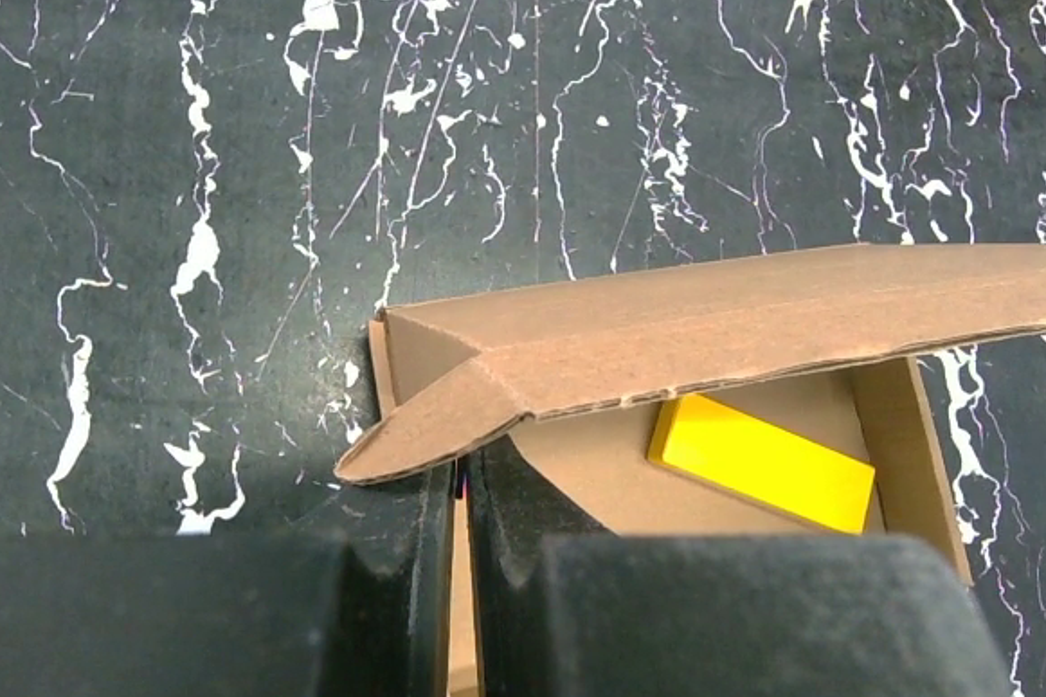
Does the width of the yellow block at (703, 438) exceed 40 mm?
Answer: no
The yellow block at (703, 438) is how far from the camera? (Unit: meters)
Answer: 0.260 m
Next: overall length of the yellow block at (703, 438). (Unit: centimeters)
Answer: 8.8 cm
